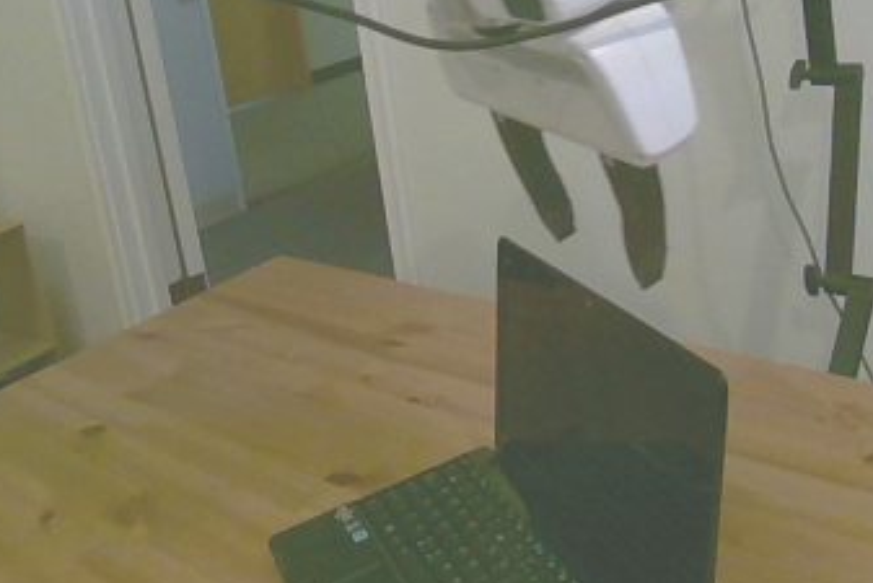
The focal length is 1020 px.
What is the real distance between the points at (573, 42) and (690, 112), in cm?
6.7
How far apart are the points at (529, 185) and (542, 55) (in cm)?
12.9
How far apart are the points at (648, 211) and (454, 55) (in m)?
0.15
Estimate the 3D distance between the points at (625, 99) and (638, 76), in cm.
1.2
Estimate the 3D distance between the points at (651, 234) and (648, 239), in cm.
0.3
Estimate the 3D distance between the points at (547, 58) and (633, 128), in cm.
6.9
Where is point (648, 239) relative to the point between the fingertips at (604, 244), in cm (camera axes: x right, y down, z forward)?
1.5, -0.8, -5.4
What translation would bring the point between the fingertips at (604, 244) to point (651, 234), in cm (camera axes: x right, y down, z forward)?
1.7, -1.1, -5.4
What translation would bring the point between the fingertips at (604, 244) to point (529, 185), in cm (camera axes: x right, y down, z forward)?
-4.3, -3.5, 2.3
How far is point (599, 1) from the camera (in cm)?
46.5
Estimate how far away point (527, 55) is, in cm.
54.3
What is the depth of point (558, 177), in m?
0.64
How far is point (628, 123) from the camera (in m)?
0.48
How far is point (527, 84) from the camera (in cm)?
55.3
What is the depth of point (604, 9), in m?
0.47
